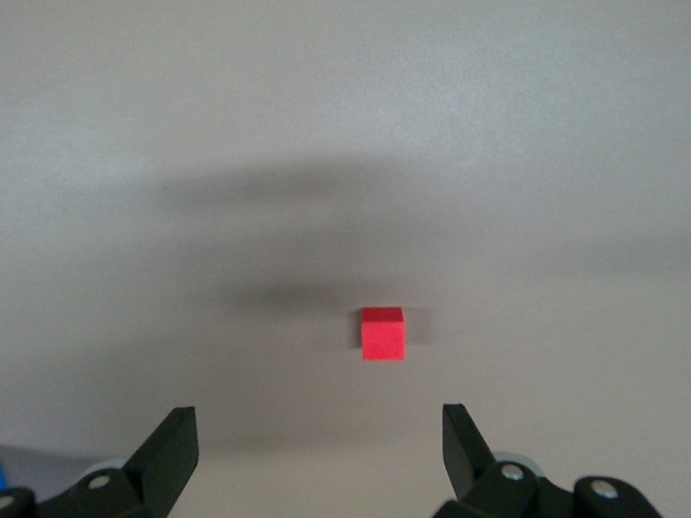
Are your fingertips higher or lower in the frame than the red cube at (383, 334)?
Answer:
Lower.
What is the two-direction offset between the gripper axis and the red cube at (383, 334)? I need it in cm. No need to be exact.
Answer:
Right by 4 centimetres; down by 2 centimetres.
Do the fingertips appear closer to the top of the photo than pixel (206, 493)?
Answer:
Yes.
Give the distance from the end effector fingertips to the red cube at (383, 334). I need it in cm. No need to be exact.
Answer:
Roughly 18 centimetres.
